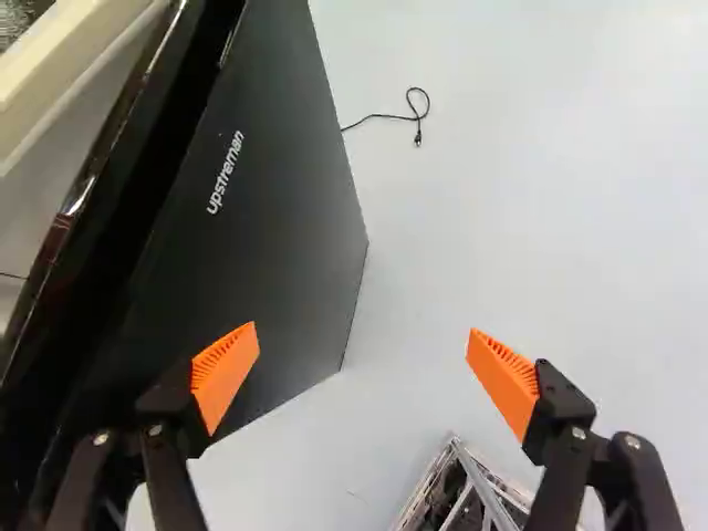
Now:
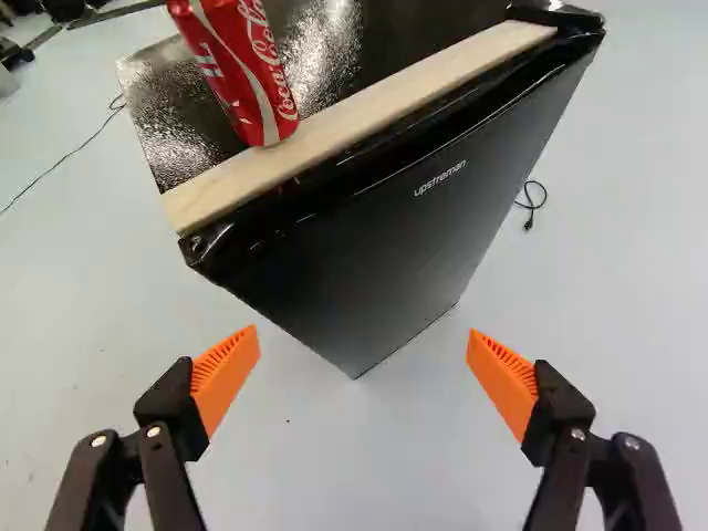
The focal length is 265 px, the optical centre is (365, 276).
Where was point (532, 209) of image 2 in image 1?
[418, 120]
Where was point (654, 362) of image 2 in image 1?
[553, 236]
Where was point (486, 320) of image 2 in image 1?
[400, 250]
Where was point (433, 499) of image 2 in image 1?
[391, 424]
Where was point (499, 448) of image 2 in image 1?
[437, 360]
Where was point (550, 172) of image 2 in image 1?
[428, 72]
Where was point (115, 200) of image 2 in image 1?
out of view
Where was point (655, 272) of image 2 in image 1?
[543, 149]
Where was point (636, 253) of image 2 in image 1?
[523, 135]
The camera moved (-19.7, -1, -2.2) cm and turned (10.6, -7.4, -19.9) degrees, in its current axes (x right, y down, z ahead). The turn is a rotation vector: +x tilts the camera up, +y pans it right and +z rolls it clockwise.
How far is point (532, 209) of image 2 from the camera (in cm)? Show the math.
Match in image 1: (418, 120)
Lens distortion: small
Corrected for the turn = (418, 120) rotated by (-10.6, 7.4, 19.9) degrees = (489, 205)
Parallax in x = 489 - 532 = -43 px
Pixels from centre = 489 - 365 = 124 px
Depth = (focal length × move right - pixels from centre × move ahead) / parallax = (265 × (-19.7) - 124 × (-2.2)) / (-43) = (-5220.5 - (-272.8)) / (-43) = -4947.7 / (-43) = 115.1 cm
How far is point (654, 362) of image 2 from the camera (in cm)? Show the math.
Match in image 1: (553, 236)
Lens distortion: too large to triangulate
Depth ≈ 84.8 cm
